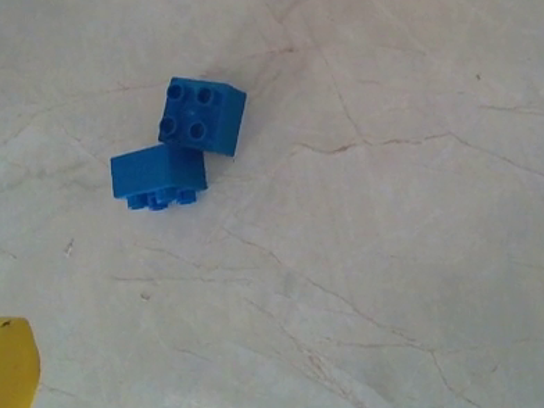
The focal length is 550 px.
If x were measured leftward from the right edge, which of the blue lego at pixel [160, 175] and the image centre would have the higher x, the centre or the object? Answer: The object.
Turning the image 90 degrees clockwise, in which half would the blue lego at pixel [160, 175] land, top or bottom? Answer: Top.
